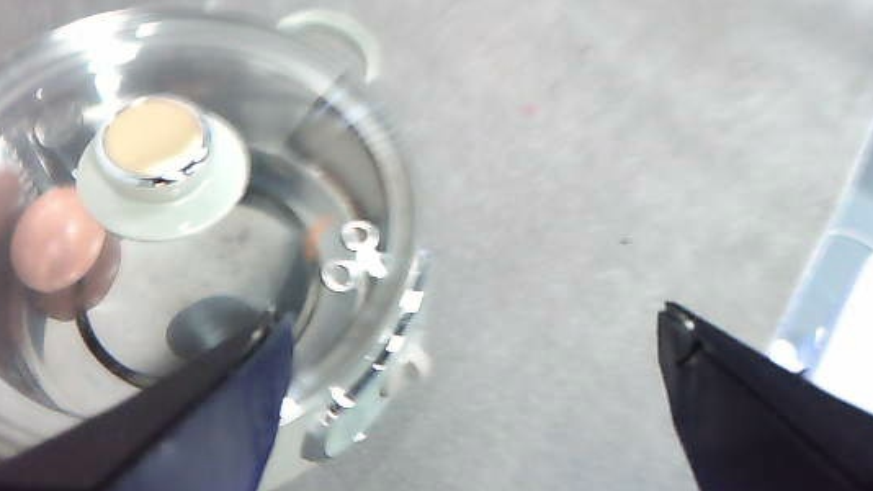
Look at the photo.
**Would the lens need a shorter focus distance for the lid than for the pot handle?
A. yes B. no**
A. yes

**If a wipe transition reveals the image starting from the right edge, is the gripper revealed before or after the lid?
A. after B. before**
B. before

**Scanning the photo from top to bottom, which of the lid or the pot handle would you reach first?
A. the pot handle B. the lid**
A. the pot handle

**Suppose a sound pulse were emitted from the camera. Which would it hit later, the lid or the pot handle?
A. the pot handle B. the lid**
A. the pot handle

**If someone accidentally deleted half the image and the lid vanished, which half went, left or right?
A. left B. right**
A. left

